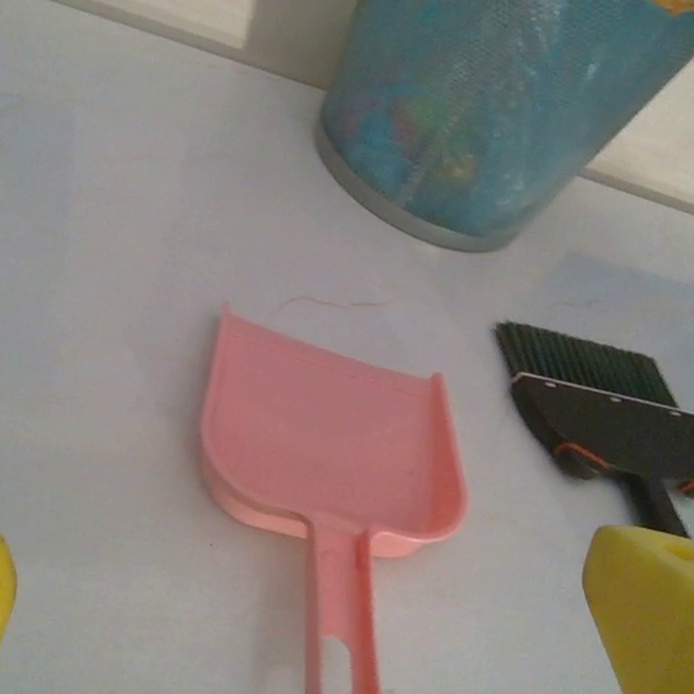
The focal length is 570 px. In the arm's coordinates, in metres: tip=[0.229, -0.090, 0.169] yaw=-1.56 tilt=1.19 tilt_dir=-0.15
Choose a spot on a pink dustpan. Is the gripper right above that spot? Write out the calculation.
Pink dustpan: pixel (331, 434)
Going straight down, the gripper lands: below the picture
Error right in the picture: about 0.081 m
Error up in the picture: about 0.129 m
Picture right, in the arm's axes = (cos(yaw), sin(yaw)) = (cos(-1.56), sin(-1.56)) = (0.011, -1.000)
Picture up, in the arm's axes = (-sin(yaw), cos(yaw)) = (1.000, 0.011)
Move = error right * picture right + error up * picture up = 0.081 * (0.011, -1.000) + 0.129 * (1.000, 0.011) = (0.130, -0.080) m
Target = tip + move = (0.229, -0.090) + (0.130, -0.080) = (0.359, -0.170) m
Length of the move = sqrt(0.130^2 + (-0.080)^2) = 0.153 m
Lined up (within 0.02 m)? 0.153 >= 0.02, so no
